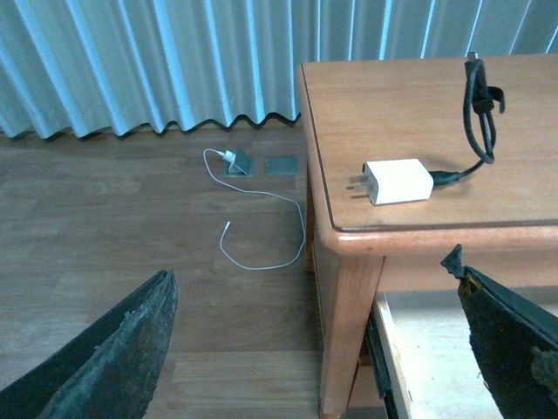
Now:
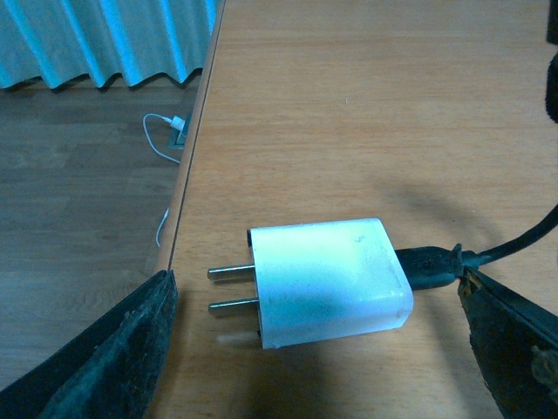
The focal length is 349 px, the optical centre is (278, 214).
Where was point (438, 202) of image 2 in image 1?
[443, 160]
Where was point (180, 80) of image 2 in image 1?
[227, 124]
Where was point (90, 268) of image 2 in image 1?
[169, 268]
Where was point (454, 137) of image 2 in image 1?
[450, 135]
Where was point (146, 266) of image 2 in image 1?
[214, 266]
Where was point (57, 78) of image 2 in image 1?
[124, 126]
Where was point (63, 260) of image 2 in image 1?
[146, 263]
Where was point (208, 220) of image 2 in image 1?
[336, 169]
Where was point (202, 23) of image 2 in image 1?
[247, 77]
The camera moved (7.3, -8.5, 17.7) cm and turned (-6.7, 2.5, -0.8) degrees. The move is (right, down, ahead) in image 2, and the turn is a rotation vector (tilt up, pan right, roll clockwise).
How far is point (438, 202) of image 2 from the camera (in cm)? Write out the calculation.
Match in image 1: (443, 160)
Lens distortion: small
Without the rotation = (443, 160) rotated by (6.7, -2.5, 0.8) degrees = (430, 121)
Disparity in y = 121 - 202 = -81 px
Pixels from centre = 121 - 214 = -93 px
Depth = (focal length × move down - pixels from centre × move ahead) / disparity = (349 × (-8.5) - (-93) × 17.7) / (-81) = (-2966.5 - (-1646.1)) / (-81) = -1320.4 / (-81) = 16.3 cm
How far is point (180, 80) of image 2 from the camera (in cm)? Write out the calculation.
Match in image 1: (227, 124)
Lens distortion: small
Without the rotation = (227, 124) rotated by (6.7, -2.5, 0.8) degrees = (211, 77)
Disparity in x = 211 - 180 = 31 px
Pixels from centre = 211 - 278 = -67 px
Depth = (focal length × move right - pixels from centre × move ahead) / disparity = (349 × 7.3 - (-67) × 17.7) / 31 = (2547.7 - (-1185.9)) / 31 = 3733.6 / 31 = 120.4 cm
